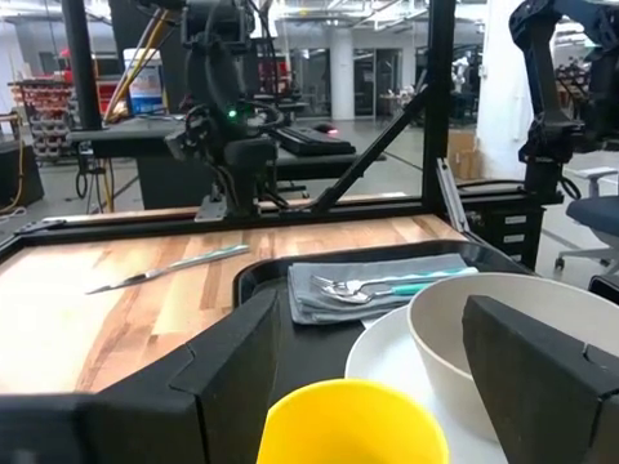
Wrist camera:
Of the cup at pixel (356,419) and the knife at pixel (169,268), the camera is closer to the cup.
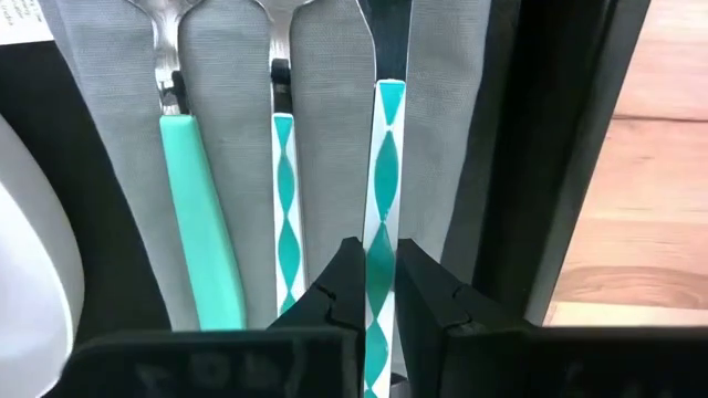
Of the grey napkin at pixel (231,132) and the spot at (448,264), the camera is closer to the grey napkin at pixel (231,132).
